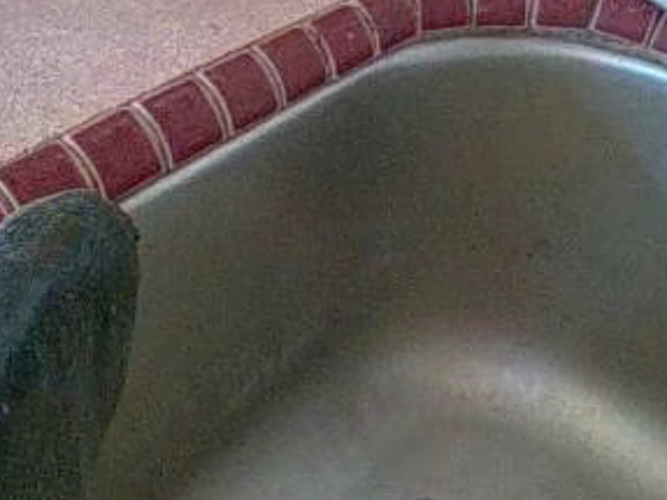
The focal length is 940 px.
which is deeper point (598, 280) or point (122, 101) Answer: Point (598, 280).
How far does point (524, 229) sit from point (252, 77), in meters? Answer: 0.121 meters.
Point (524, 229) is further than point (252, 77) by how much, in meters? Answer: 0.080 meters.
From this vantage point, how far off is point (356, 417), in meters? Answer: 0.312 meters.
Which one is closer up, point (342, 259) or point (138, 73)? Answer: Point (138, 73).
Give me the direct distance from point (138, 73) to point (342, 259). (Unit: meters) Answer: 0.091 meters.
